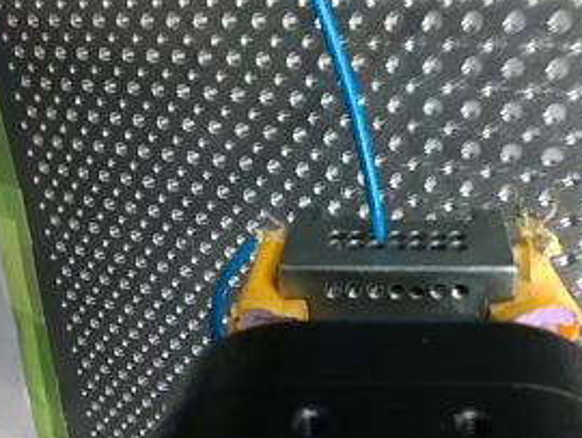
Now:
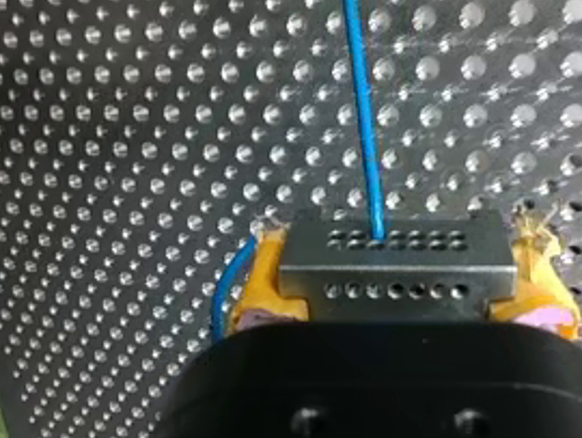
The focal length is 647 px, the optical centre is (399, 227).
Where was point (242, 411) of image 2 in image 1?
on the gripper
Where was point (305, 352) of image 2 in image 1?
on the gripper
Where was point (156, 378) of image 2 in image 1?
hidden
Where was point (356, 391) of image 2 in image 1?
on the gripper
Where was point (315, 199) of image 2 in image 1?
hidden
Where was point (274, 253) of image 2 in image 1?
on the gripper
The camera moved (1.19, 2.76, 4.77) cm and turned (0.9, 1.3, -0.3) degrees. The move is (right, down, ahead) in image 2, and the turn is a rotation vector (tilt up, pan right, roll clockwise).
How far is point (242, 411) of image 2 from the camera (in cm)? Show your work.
Same point in image 1: it moves with the camera, so can't triangulate
Estimated depth ≈ 7.7 cm
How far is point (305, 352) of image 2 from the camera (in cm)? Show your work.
Same point in image 1: it moves with the camera, so can't triangulate
Estimated depth ≈ 8.7 cm
